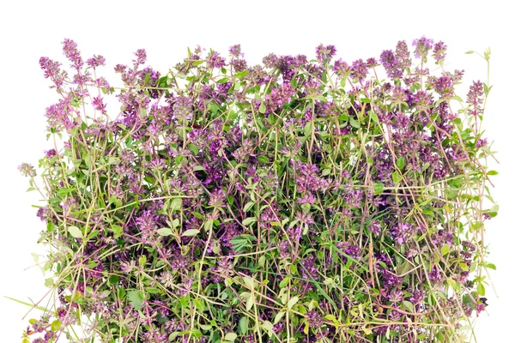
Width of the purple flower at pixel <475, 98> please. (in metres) About 0.012 metres, judging by the image.
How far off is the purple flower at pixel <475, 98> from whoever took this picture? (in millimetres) The depth is 693 millimetres.
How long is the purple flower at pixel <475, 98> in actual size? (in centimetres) Around 2.6 centimetres long.
